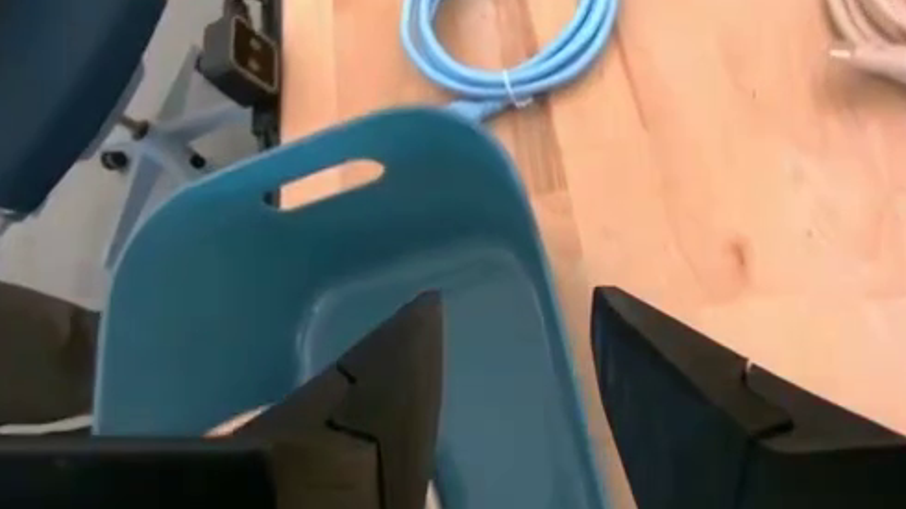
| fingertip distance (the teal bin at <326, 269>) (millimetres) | 243 |
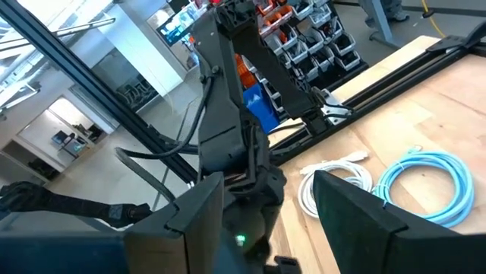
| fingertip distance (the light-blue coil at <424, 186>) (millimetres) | 417 |
